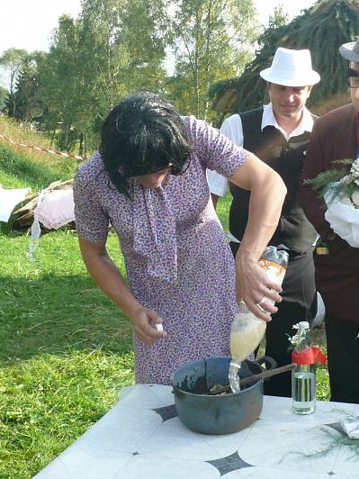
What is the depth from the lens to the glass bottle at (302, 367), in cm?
196.1
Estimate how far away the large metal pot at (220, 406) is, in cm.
179.2
